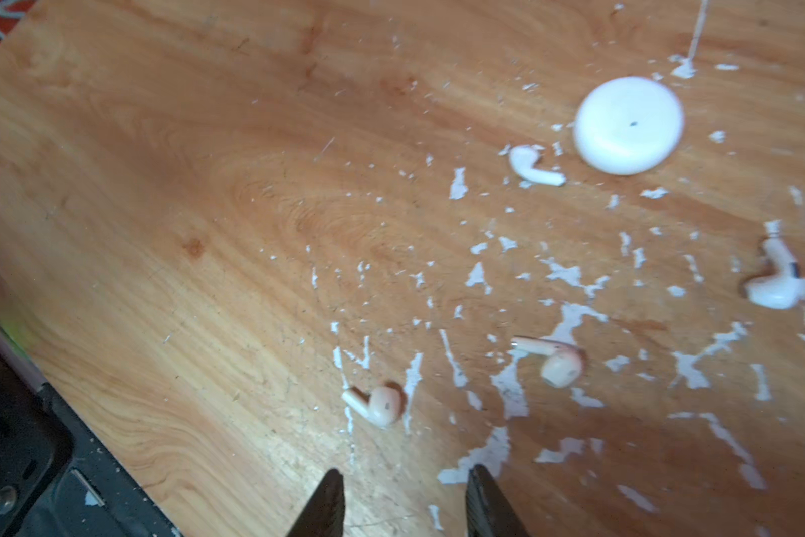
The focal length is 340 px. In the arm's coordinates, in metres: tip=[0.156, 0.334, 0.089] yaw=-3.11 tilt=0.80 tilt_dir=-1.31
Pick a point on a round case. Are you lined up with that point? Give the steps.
Round case: at (626, 124)
Going straight down, the gripper lands at: (437, 450)
Offset right in the image: about 0.102 m
Offset up in the image: about 0.143 m
Image right, in the arm's axes = (cos(yaw), sin(yaw)) = (cos(-3.11), sin(-3.11)) = (-1.000, -0.032)
Image up, in the arm's axes = (-sin(yaw), cos(yaw)) = (0.032, -1.000)
Move = offset right * image right + offset up * image up = 0.102 * (-1.000, -0.032) + 0.143 * (0.032, -1.000) = (-0.097, -0.146) m
Goal = tip + move = (0.156, 0.334) + (-0.097, -0.146) = (0.059, 0.188) m
Distance to move = sqrt((-0.097)^2 + (-0.146)^2) = 0.175 m
Lined up (within 0.02 m)? 0.175 >= 0.02, so no
